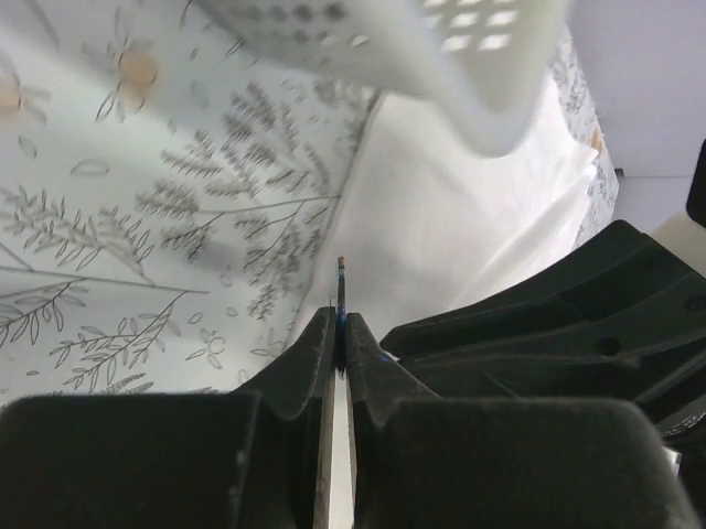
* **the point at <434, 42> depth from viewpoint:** 3.9 inches
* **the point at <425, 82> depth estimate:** 4.1 inches
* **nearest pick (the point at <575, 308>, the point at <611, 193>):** the point at <575, 308>
